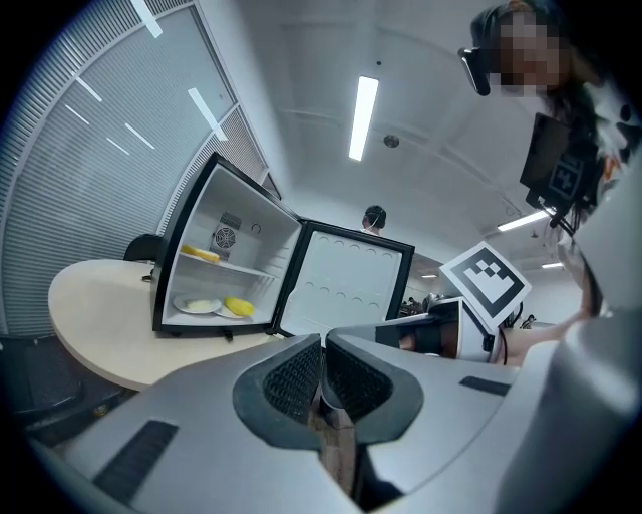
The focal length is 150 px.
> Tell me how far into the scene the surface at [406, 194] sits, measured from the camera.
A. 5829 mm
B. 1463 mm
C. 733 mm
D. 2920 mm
D
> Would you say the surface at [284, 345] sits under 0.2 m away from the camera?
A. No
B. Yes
B
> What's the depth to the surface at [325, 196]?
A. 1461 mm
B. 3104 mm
B
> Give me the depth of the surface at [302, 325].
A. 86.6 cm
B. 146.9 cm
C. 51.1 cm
C
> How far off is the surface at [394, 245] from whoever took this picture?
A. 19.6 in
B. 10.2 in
A
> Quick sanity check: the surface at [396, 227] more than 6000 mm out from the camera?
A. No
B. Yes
A
